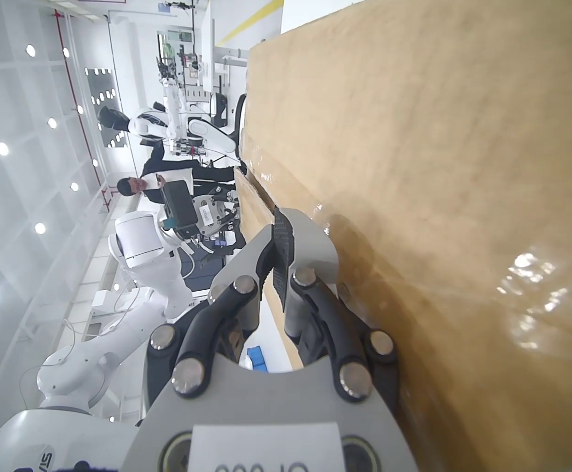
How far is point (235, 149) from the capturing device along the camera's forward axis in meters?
2.205

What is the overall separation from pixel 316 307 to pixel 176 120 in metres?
2.047

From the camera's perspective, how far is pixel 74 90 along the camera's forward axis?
475.1 cm

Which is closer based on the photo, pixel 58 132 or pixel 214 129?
pixel 214 129

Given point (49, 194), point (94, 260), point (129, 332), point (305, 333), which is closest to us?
point (305, 333)

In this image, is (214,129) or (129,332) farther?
(214,129)

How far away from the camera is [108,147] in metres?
5.643

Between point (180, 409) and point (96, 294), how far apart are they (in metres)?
6.293

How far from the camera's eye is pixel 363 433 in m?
0.052

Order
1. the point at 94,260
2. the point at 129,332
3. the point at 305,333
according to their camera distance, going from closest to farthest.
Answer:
the point at 305,333 → the point at 129,332 → the point at 94,260

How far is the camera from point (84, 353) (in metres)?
0.441

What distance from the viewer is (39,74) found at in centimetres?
366.0

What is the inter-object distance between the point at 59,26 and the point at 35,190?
412.1 centimetres

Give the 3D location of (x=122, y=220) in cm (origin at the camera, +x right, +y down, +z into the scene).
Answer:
(-30.9, -2.7, 39.1)

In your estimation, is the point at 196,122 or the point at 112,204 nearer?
the point at 196,122

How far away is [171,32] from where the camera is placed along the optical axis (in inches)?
192.50

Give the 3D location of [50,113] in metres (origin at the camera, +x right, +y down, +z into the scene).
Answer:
(-5.089, -2.635, 4.038)

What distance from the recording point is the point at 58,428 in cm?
30.0

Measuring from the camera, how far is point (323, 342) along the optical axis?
73 mm

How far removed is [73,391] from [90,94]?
299.22 inches

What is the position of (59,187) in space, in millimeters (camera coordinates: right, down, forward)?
(-5009, -1055, 4359)

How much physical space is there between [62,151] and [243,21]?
5.013 m

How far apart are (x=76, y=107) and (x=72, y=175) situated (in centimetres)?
183.7
